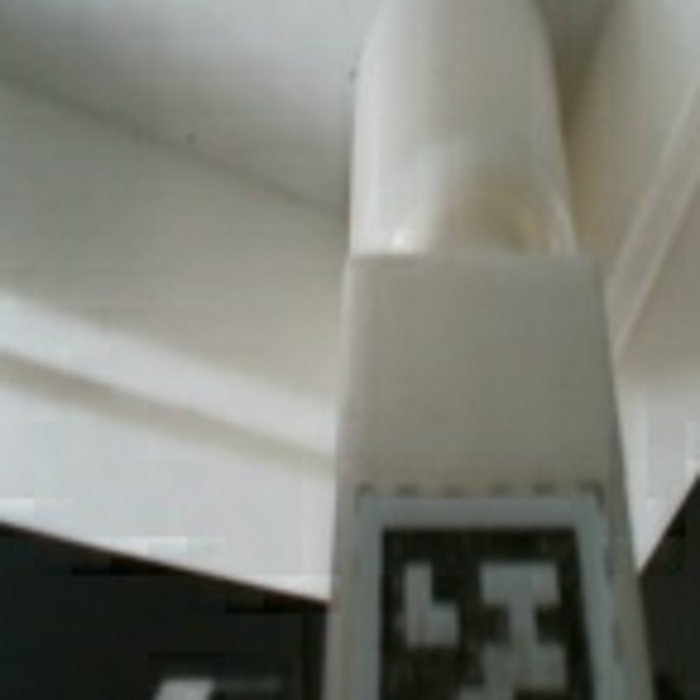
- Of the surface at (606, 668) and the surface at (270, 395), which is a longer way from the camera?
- The surface at (270, 395).
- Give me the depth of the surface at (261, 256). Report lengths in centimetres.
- Around 12.8 cm.
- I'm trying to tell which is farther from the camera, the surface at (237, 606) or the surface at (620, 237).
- The surface at (237, 606).
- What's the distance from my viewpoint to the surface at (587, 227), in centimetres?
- Around 11.5 cm.
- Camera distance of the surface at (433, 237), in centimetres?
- Around 9.9 cm.
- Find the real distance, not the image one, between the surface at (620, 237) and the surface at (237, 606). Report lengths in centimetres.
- Around 12.1 cm.
